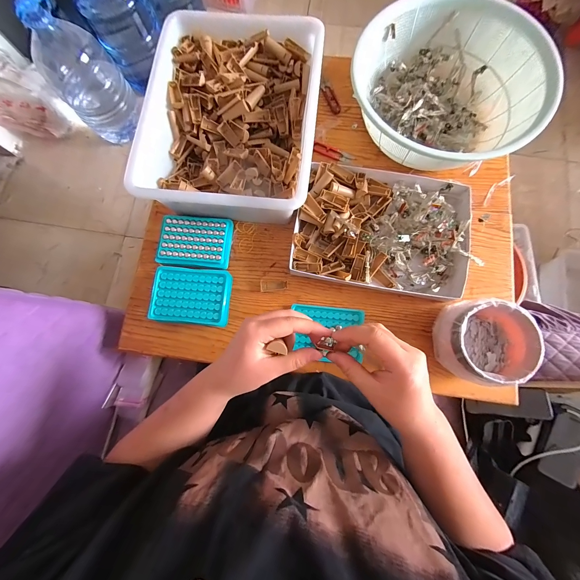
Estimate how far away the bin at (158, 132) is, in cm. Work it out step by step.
Edge pixels: (224, 12), (224, 217)
Physical size parallel to the image plane ≈ 37.2 cm
Apparent size = 217 - 12 = 205 px
Focal length ≈ 260 px
Distance from the camera = focal length * physical size / apparent size = 260 * 37.2 / 205 = 47.2 cm
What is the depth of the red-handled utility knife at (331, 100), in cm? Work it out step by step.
Edge pixels: (322, 81), (338, 114)
Physical size parallel to the image plane ≈ 7.9 cm
Apparent size = sqrt((338 - 322)^2 + (114 - 81)^2) = 37 px
Distance from the camera = focal length * physical size / apparent size = 260 * 7.9 / 37 = 55.5 cm
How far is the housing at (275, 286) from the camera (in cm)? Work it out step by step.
Edge pixels: (260, 286), (287, 286)
Physical size parallel to the image plane ≈ 5.1 cm
Apparent size = 287 - 260 = 27 px
Distance from the camera = focal length * physical size / apparent size = 260 * 5.1 / 27 = 49.1 cm
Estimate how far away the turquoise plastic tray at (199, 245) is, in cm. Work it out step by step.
Edge pixels: (158, 240), (231, 246)
Physical size parallel to the image plane ≈ 13.8 cm
Apparent size = sqrt((231 - 158)^2 + (246 - 240)^2) = 73 px
Distance from the camera = focal length * physical size / apparent size = 260 * 13.8 / 73 = 49.2 cm
